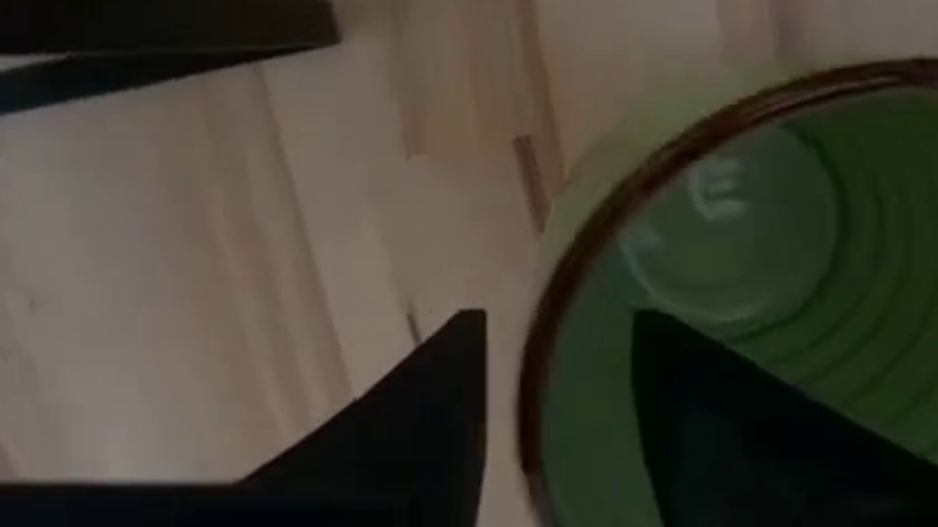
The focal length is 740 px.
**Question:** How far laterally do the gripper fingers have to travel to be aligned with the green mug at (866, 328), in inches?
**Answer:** I'd say 2.3 in right.

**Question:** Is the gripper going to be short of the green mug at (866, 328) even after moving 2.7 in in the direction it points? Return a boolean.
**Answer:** False

